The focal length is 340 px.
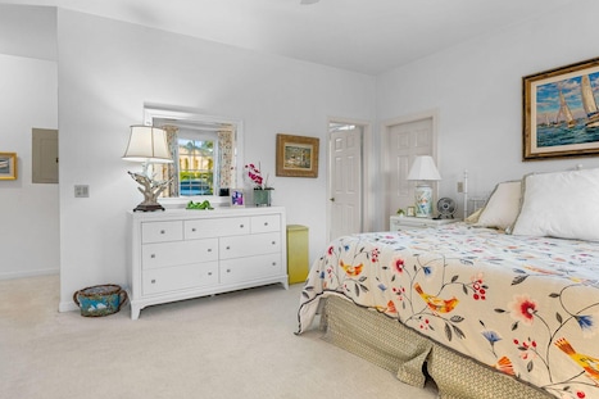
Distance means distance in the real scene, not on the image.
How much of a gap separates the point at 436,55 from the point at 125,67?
3433 mm

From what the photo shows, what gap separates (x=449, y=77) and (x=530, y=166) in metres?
1.33

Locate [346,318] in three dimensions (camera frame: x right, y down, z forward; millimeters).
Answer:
(308, 786, 2303)

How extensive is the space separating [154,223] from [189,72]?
166 cm

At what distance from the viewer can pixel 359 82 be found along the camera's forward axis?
4701 millimetres

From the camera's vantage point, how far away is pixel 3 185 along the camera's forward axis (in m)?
3.80

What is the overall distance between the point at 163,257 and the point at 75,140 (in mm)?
1325

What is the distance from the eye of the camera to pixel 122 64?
3090 millimetres

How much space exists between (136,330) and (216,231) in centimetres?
102

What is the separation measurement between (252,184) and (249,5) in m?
1.83

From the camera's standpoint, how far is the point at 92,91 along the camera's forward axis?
297 centimetres

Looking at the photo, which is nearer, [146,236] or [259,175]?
[146,236]

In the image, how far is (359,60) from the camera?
423cm

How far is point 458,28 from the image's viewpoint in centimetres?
338

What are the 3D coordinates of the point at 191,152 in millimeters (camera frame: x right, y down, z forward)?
(-1138, -504, 3478)

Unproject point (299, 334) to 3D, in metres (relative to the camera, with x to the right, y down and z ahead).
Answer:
(-0.01, 0.98, 2.52)

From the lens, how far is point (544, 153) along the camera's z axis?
311 centimetres

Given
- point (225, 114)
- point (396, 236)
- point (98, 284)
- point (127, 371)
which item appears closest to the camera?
point (127, 371)

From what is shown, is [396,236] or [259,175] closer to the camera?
[396,236]

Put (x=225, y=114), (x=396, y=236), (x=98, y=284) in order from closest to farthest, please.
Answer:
1. (x=396, y=236)
2. (x=98, y=284)
3. (x=225, y=114)

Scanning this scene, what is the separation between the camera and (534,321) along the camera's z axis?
4.58ft

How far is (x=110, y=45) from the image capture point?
303 cm
